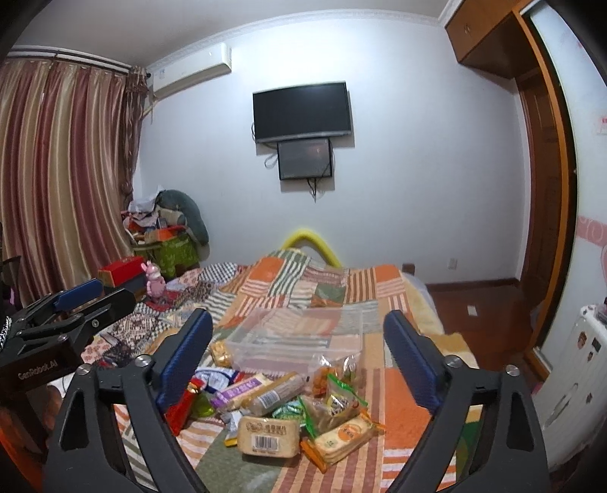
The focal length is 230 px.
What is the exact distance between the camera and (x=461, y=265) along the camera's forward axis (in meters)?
1.648

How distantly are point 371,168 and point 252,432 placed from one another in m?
1.705

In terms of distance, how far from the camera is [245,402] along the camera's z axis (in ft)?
0.933

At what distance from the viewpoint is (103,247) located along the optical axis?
1411 millimetres

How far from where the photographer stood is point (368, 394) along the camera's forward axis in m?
0.320

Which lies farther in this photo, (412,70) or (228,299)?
(412,70)

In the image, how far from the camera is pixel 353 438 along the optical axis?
217mm

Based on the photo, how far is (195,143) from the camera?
175.7 cm

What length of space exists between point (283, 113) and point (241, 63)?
703 millimetres

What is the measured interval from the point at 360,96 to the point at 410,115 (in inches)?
15.81

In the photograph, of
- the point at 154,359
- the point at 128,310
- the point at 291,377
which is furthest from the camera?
the point at 291,377

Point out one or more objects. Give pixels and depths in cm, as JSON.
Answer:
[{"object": "barcode pack", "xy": [267, 435], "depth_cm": 21.6}, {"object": "orange cracker pack", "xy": [343, 435], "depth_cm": 22.3}, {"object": "bin", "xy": [296, 338], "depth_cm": 52.8}]

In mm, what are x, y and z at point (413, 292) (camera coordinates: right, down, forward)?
(396, 137, 721)

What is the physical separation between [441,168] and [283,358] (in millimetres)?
1768

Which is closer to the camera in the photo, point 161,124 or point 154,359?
point 154,359

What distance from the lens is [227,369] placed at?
399 millimetres

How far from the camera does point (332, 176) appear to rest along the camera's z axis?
65.15 inches

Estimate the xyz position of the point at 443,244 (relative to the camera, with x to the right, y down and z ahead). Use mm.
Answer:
(1184, -58, 1633)
